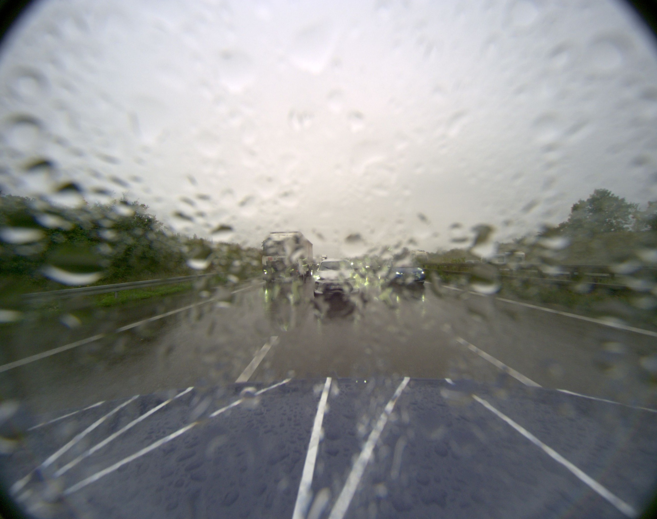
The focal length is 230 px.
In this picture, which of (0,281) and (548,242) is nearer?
(0,281)

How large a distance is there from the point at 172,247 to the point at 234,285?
5.71 m

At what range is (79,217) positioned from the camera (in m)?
12.3

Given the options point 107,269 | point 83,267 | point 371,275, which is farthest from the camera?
point 371,275

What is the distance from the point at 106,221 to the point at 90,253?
3125 millimetres

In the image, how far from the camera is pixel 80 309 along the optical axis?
8.31 meters

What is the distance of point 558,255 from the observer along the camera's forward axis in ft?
112

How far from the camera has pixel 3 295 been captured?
338 inches

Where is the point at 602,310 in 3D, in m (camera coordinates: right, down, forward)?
(6.99, 1.23, 5.90)

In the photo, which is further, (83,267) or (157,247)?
(157,247)

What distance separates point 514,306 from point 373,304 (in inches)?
179

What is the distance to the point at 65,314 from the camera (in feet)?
25.0

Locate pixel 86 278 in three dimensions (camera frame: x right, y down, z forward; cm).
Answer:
(-1216, 81, 1151)

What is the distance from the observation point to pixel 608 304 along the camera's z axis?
19.4 ft

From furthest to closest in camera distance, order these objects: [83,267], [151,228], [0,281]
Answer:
[151,228] > [83,267] > [0,281]

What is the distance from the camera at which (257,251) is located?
5025 centimetres

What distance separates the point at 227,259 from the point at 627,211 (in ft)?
233

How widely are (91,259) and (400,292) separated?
53.6 feet

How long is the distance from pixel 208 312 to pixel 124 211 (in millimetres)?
13147

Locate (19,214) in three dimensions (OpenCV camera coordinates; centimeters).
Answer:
(-1307, -203, 973)

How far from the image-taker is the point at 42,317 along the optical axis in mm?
6935

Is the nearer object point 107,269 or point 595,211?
point 107,269

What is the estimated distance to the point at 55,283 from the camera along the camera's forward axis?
1042 cm
